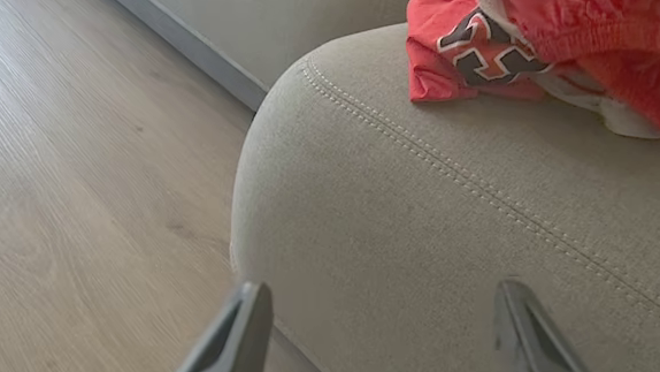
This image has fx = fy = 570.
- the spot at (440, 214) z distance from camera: 36 cm
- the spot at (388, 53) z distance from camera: 45 cm
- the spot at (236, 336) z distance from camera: 9 cm
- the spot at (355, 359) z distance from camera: 44 cm
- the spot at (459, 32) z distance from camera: 37 cm
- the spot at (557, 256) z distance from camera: 31 cm
